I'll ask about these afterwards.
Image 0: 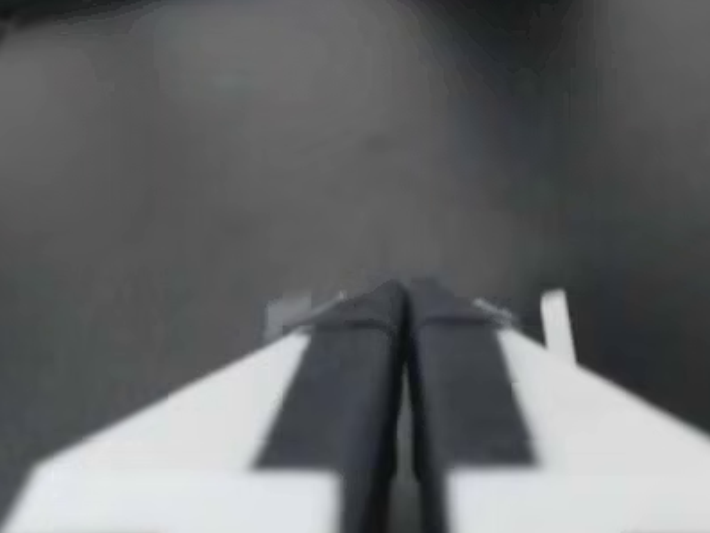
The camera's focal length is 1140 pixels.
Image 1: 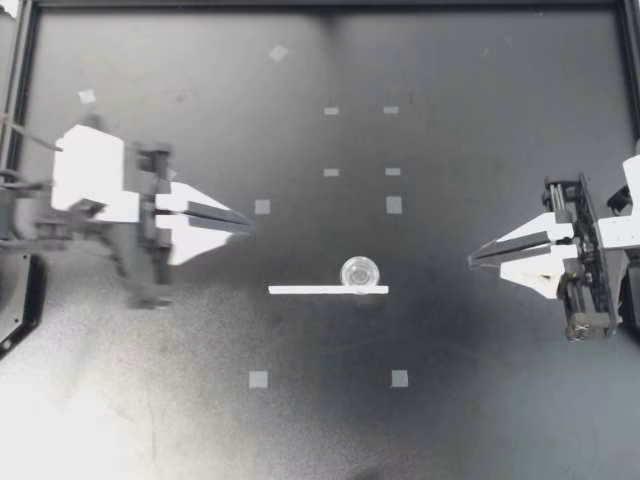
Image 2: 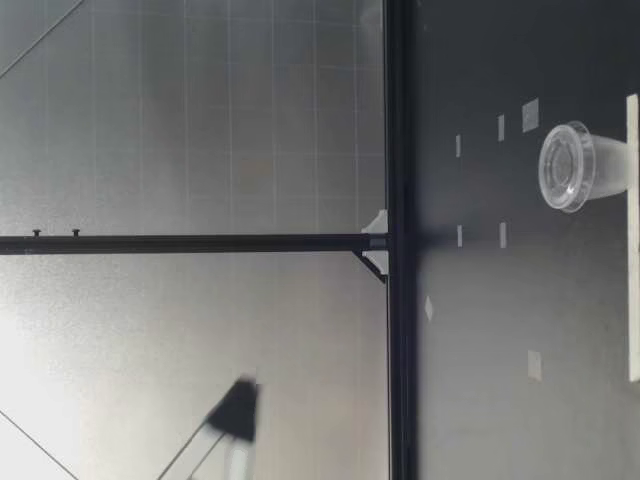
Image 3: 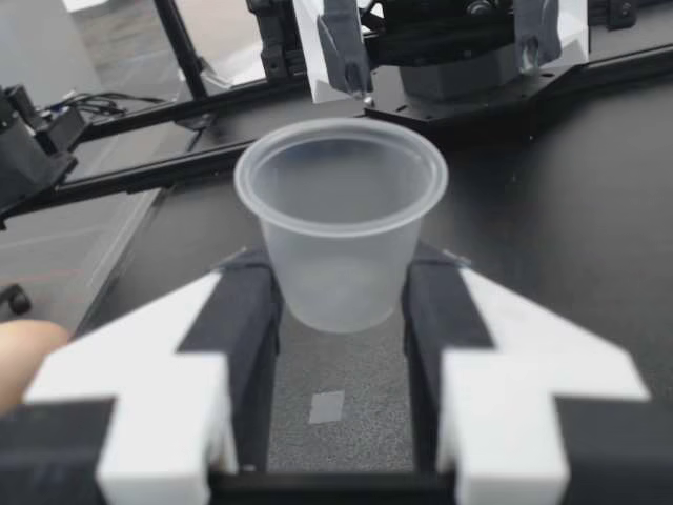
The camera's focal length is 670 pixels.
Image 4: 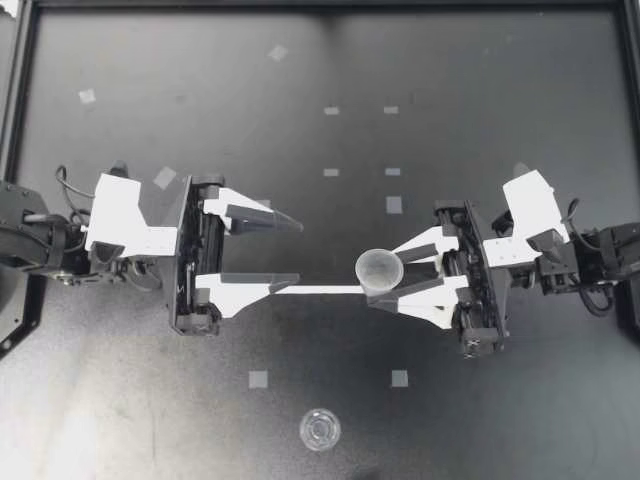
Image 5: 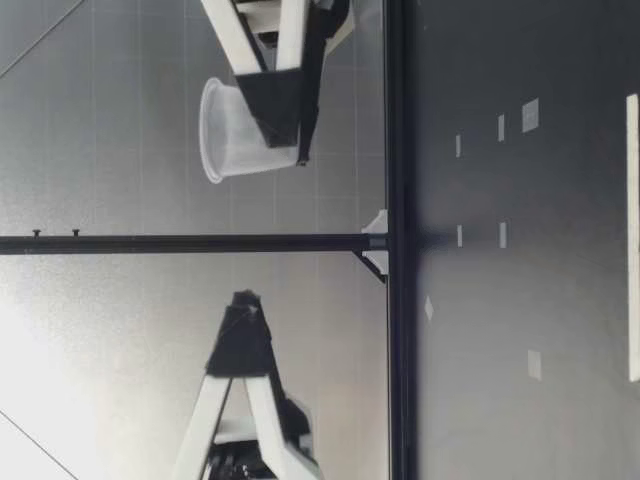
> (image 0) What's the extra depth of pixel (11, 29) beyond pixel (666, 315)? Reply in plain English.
30.8 cm farther.
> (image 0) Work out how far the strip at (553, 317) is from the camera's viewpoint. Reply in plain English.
The camera is 41.8 cm from the strip at (553, 317).
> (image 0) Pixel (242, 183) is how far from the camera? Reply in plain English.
Pixel (242, 183) sits about 53.4 cm away.
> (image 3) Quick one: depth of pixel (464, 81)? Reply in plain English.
It's roughly 54.7 cm from the lens.
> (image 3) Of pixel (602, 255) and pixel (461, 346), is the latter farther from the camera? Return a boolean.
false
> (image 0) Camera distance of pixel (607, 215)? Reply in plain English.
Approximately 45.4 cm.
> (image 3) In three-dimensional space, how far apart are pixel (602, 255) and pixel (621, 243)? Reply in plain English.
~1.5 cm
